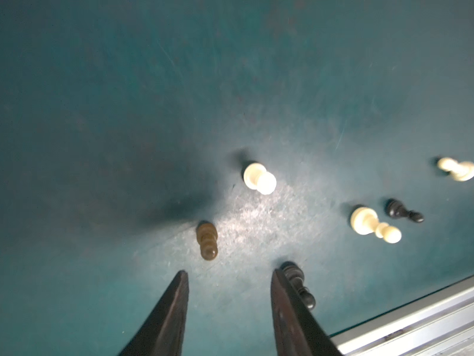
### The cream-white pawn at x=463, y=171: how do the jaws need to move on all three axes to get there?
202 mm to the right, 13 mm up and 91 mm forward

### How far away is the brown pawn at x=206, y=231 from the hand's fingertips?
46 mm

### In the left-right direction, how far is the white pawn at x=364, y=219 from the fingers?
109 mm to the right

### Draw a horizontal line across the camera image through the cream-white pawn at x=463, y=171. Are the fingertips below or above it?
below

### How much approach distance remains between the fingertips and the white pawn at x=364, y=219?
64 mm

